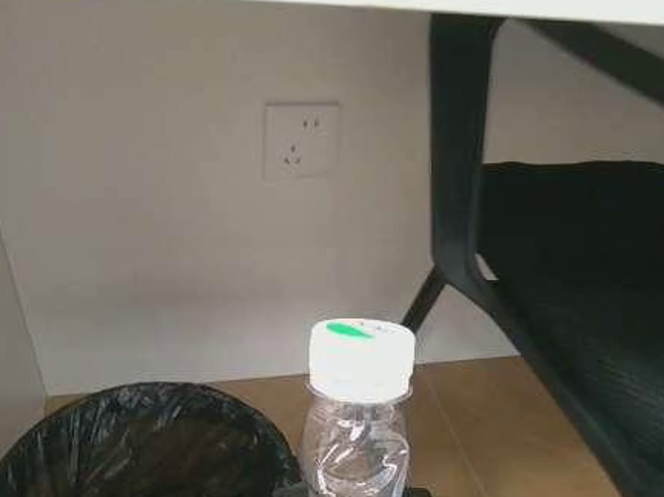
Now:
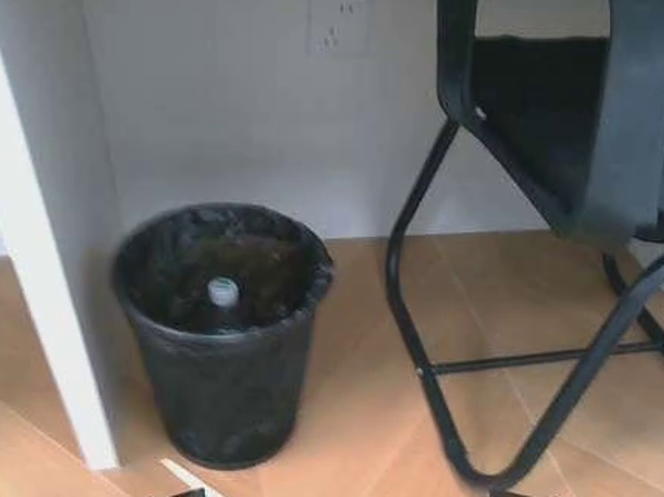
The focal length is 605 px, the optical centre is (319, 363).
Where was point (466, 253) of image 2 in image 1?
[458, 388]
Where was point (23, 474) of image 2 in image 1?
out of view
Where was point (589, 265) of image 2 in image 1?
hidden
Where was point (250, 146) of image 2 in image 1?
[197, 278]
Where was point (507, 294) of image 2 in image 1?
[511, 444]
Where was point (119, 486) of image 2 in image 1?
out of view
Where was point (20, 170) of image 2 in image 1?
out of view
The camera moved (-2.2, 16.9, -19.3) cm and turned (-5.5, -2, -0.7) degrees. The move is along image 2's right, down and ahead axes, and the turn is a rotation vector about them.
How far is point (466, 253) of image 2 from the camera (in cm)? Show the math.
Match in image 1: (458, 388)
Lens distortion: small
With the camera's turn undone = (458, 388) rotated by (5.5, 2, 0.7) degrees = (481, 332)
Parallax in y = 332 - 253 = 79 px
Pixels from centre = 332 - 363 = -31 px
Depth = (focal length * move down - pixels from centre * move ahead) / parallax = (605 * 16.9 - (-31) * (-19.3)) / 79 = (10224.5 - 598.3) / 79 = 9626.2 / 79 = 121.9 cm
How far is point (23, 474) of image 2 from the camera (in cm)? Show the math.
Match in image 1: out of view, so can't triangulate
Depth: about 79.6 cm
